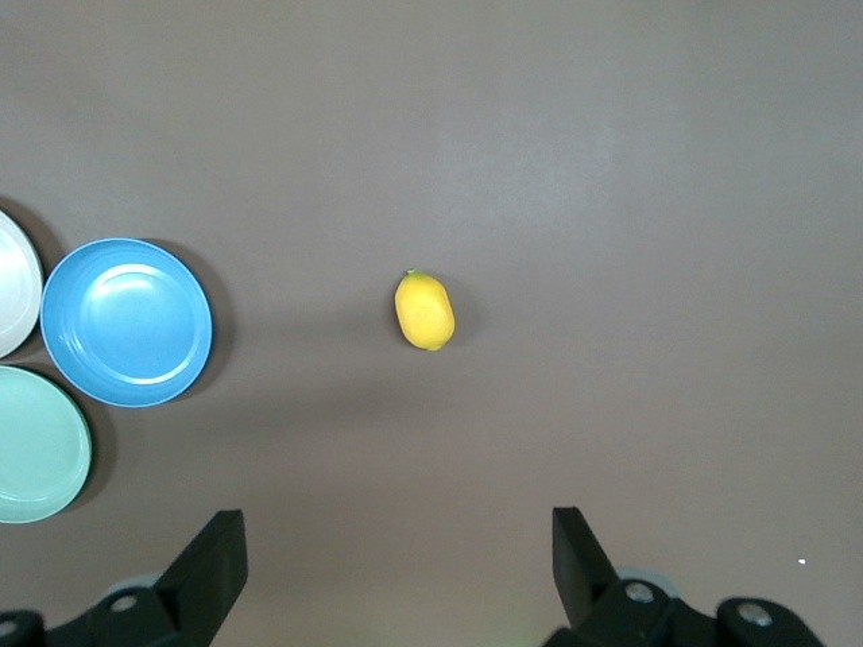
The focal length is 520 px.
shift to point the gripper at the lemon (centimeters; count right and up as positive) = (+0.3, +3.0)
remaining TCP advance to the lemon (centimeters) = 40.0
